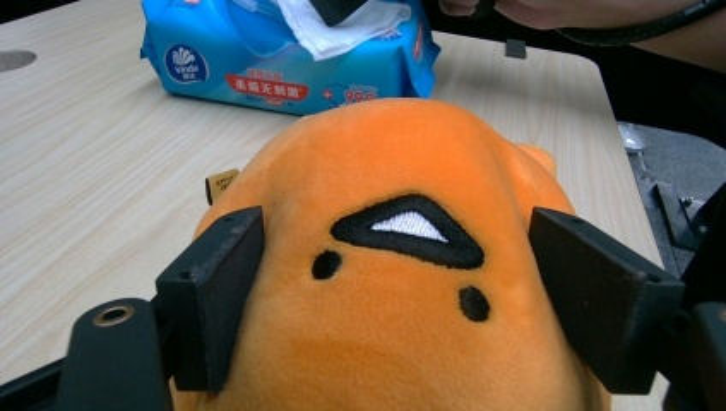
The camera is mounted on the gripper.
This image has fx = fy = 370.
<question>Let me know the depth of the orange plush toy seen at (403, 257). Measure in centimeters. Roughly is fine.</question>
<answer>7</answer>
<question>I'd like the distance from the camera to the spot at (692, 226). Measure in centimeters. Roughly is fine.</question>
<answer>114</answer>
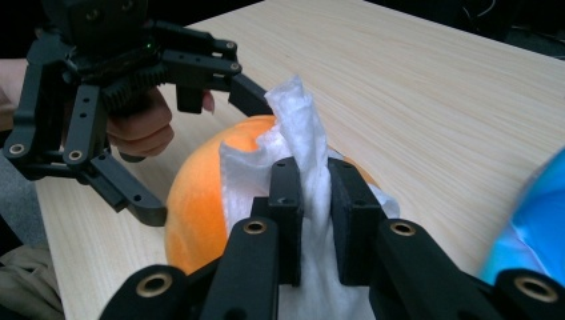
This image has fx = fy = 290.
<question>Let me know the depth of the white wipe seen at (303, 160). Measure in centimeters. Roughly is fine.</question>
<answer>10</answer>
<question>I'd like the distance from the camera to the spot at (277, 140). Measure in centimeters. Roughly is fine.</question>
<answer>11</answer>
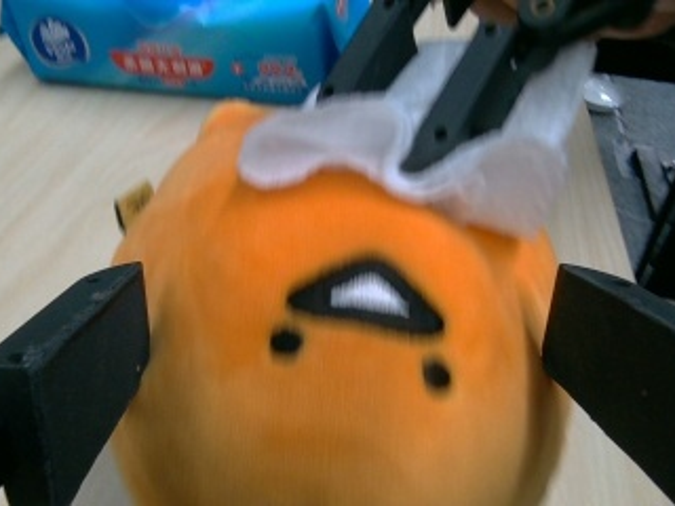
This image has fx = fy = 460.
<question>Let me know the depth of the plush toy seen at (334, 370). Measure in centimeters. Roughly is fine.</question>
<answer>8</answer>
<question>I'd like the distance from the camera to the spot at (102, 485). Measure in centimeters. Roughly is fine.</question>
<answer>14</answer>
